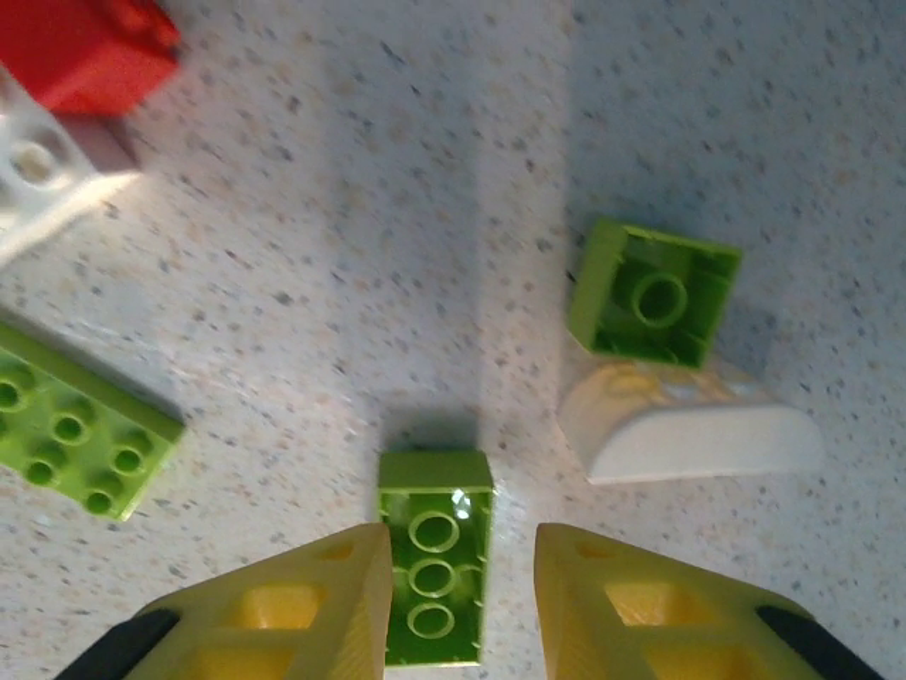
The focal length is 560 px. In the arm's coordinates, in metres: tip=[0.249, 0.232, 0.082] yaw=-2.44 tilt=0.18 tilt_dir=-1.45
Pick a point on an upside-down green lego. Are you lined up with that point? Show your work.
Upside-down green lego: pixel (436, 553)
Spot straight below the gripper: (437, 391)
Gap right in the picture ≈ -0.002 m
Gap up in the picture ≈ -0.041 m
Picture right, in the arm's axes = (cos(yaw), sin(yaw)) = (cos(-2.44), sin(-2.44)) = (-0.764, -0.645)
Picture up, in the arm's axes = (-sin(yaw), cos(yaw)) = (0.645, -0.764)
Move = gap right × picture right + gap up × picture up = -0.002 × (-0.764, -0.645) + (-0.041) × (0.645, -0.764) = (-0.025, 0.033) m
Goal = tip + move = (0.249, 0.232) + (-0.025, 0.033) = (0.224, 0.265) m
Length of the move = √((-0.025)² + 0.033²) = 0.041 m
Lined up (within 0.02 m)? 0.041 ≥ 0.02, so no
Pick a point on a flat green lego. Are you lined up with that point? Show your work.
Flat green lego: pixel (78, 432)
Spot straight below the gripper: (437, 391)
Gap right in the picture ≈ -0.094 m
Gap up in the picture ≈ -0.002 m
Picture right, in the arm's axes = (cos(yaw), sin(yaw)) = (cos(-2.44), sin(-2.44)) = (-0.764, -0.645)
Picture up, in the arm's axes = (-sin(yaw), cos(yaw)) = (0.645, -0.764)
Move = gap right × picture right + gap up × picture up = -0.094 × (-0.764, -0.645) + (-0.002) × (0.645, -0.764) = (0.071, 0.062) m
Goal = tip + move = (0.249, 0.232) + (0.071, 0.062) = (0.320, 0.294) m
Length of the move = √(0.071² + 0.062²) = 0.094 m
Lined up (within 0.02 m)? 0.094 ≥ 0.02, so no
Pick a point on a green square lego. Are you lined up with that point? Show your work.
Green square lego: pixel (654, 293)
Spot straight below the gripper: (437, 391)
Gap right in the picture ≈ 0.054 m
Gap up in the picture ≈ 0.032 m
Picture right, in the arm's axes = (cos(yaw), sin(yaw)) = (cos(-2.44), sin(-2.44)) = (-0.764, -0.645)
Picture up, in the arm's axes = (-sin(yaw), cos(yaw)) = (0.645, -0.764)
Move = gap right × picture right + gap up × picture up = 0.054 × (-0.764, -0.645) + 0.032 × (0.645, -0.764) = (-0.021, -0.059) m
Goal = tip + move = (0.249, 0.232) + (-0.021, -0.059) = (0.228, 0.173) m
Length of the move = √((-0.021)² + (-0.059)²) = 0.063 m
Lined up (within 0.02 m)? 0.063 ≥ 0.02, so no
